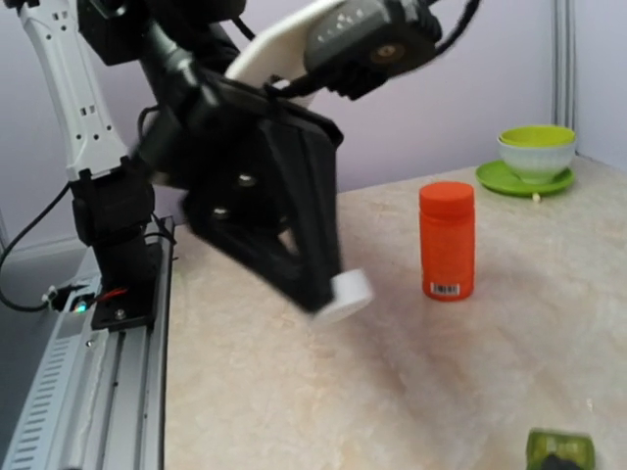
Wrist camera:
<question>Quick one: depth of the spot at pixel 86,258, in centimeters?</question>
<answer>68.8 cm</answer>
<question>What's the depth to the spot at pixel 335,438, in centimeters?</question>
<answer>34.0 cm</answer>
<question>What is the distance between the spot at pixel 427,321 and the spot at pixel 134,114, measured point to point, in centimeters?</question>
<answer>53.4 cm</answer>
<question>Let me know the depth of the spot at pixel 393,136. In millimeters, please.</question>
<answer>832 mm</answer>
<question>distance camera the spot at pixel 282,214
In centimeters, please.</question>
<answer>20.4 cm</answer>
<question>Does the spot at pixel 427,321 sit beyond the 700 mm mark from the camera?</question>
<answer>no</answer>
